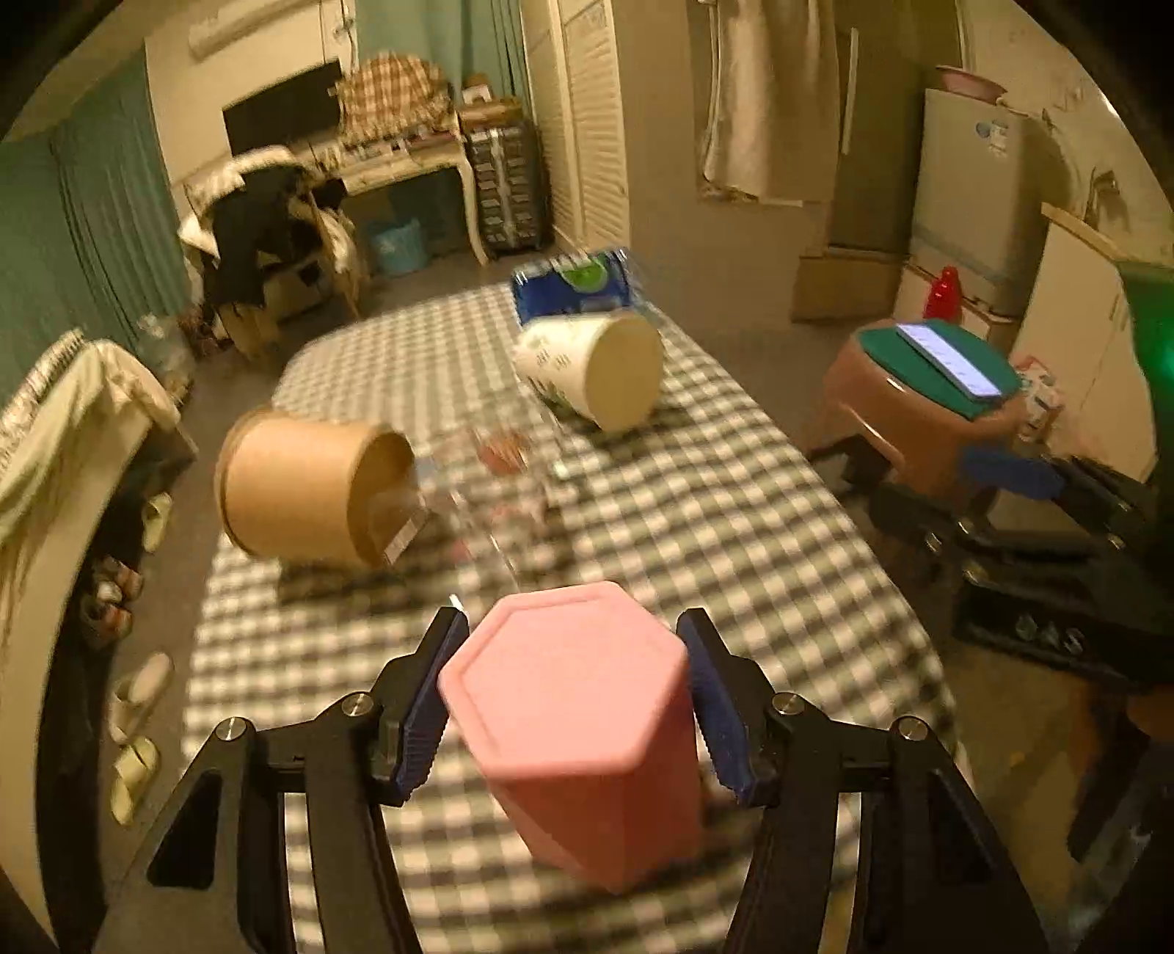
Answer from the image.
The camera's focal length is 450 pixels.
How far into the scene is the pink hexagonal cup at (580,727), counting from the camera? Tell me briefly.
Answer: It's about 73 mm away.
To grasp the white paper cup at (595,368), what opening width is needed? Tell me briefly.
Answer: Probably around 87 mm.
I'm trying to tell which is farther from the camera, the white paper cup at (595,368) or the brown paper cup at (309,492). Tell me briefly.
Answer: The white paper cup, it's more distant.
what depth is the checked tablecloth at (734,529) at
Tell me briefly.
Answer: Close to 219 mm.
